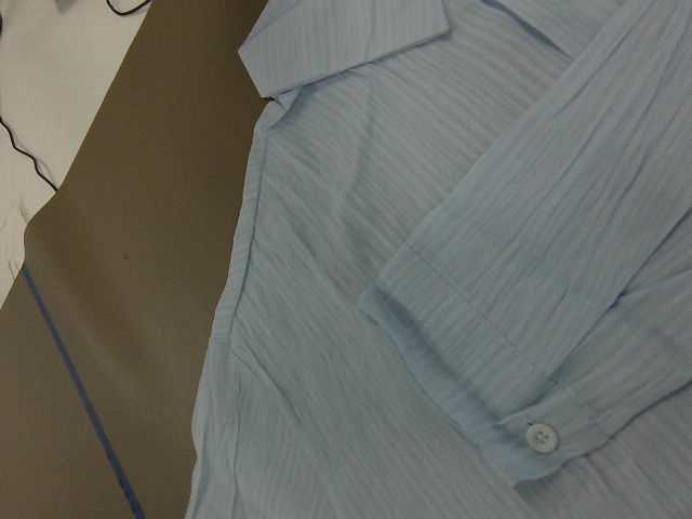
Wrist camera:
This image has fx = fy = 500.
**Could you check if the point at <196, 394> is closer to the camera than 100 millimeters?**
no

**Say whether the point at <40, 460> sits closer to the lens than the point at <669, 353> does.**
no

**In this picture, how far from the camera is the point at <22, 498>? Answer in a sentence.**
The depth is 463 millimeters.

**Next: the point at <171, 372> or the point at <362, 38>, which is closer to the camera? Tell me briefly.**
The point at <362, 38>.

**Quick one: depth of the point at <248, 142>? Tell me briefly.**
Roughly 317 millimeters.

**Compute the norm of the vector from the point at <40, 460> to the point at <171, 372>. Answer in a sentence.**
I get 206 millimeters.

